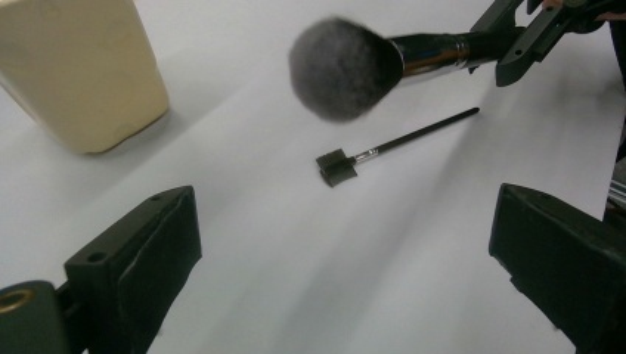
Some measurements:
Of the two, pixel [434, 44] and pixel [163, 213], which one is farther back? The more distant is pixel [434, 44].
Along the viewing direction, how far away is pixel [403, 313]? I need it in centimeters. Round it. I'd say 18 centimeters.
Not the pixel distance, the real one: how far is pixel [434, 44] from pixel [563, 21]? I need it in centimeters. Round it. roughly 10 centimeters
Please report the distance between the lens and pixel [446, 192]. I need it in centimeters. Round it. Somewhere near 23 centimeters.
